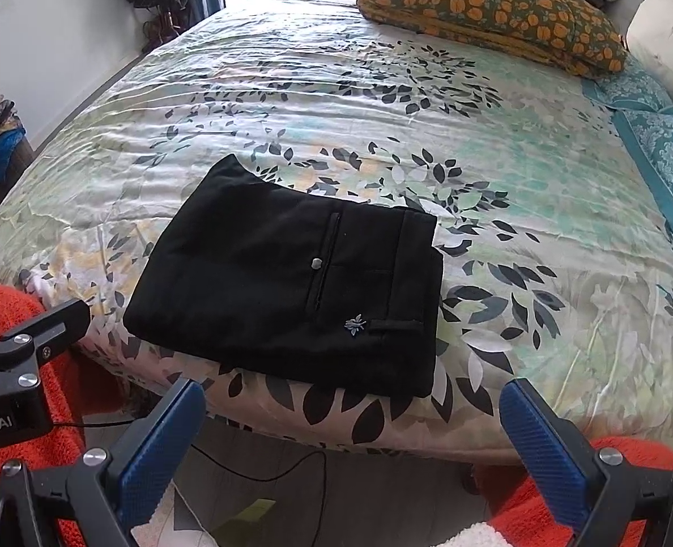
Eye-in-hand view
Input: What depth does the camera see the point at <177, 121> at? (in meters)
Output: 0.599
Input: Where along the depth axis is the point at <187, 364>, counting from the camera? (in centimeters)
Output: 32.9
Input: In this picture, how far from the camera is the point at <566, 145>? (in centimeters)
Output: 59.9
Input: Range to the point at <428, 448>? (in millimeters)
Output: 308
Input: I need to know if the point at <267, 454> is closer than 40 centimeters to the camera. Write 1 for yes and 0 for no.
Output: 0
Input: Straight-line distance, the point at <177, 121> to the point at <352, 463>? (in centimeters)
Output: 80.1
